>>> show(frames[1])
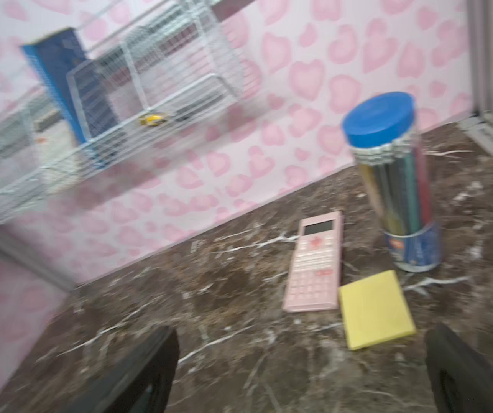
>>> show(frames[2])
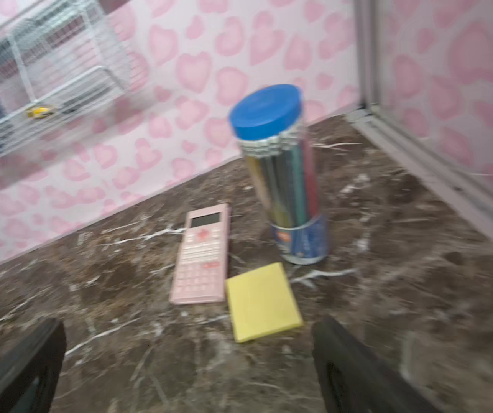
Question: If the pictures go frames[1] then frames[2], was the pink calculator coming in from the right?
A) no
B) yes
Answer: B

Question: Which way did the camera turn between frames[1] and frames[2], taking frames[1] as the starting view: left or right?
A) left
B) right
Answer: B

